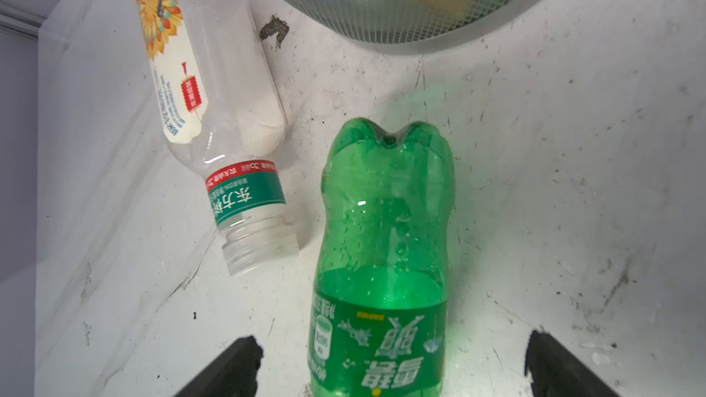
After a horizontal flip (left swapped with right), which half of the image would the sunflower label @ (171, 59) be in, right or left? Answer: right
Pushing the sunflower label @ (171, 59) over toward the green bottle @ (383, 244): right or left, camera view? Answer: right
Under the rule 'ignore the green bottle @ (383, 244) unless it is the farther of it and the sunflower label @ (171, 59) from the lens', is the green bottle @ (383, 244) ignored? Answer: yes
